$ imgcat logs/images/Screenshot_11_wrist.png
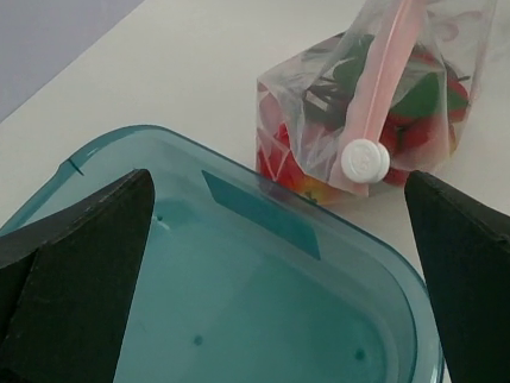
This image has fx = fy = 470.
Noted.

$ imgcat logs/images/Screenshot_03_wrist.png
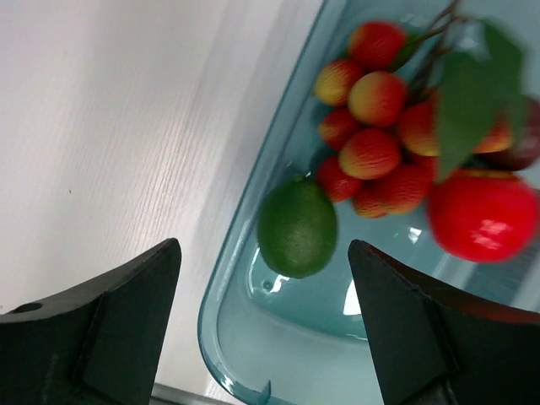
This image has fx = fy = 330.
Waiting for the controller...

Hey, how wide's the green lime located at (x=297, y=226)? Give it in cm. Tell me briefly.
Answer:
Maybe 6.3 centimeters.
